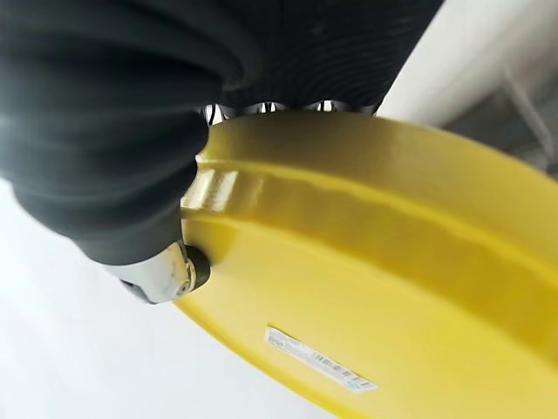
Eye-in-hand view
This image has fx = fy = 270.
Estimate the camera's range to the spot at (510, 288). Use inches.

About 2.0 inches

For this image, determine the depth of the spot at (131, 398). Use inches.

About 20.4 inches

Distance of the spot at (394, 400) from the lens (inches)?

About 6.3 inches

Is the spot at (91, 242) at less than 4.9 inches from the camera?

Yes

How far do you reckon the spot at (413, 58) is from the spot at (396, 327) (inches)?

About 9.4 inches

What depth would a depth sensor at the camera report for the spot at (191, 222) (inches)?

About 4.4 inches

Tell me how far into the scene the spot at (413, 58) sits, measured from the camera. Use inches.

About 9.4 inches

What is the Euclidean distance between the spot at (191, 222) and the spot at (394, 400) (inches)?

About 6.1 inches

